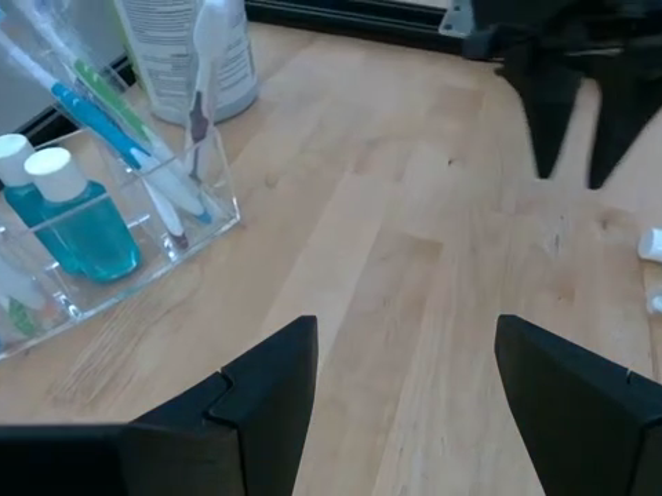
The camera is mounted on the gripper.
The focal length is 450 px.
If this photo were printed as a transparency, would the white cap at (51, 167) appear on the left or right when viewed face-up?
A. right
B. left
B.
If the gripper swept sideways toward the white cap at (51, 167), which of its sides, right or left, would the gripper reach last, as seen from the camera?
A. left
B. right
A.
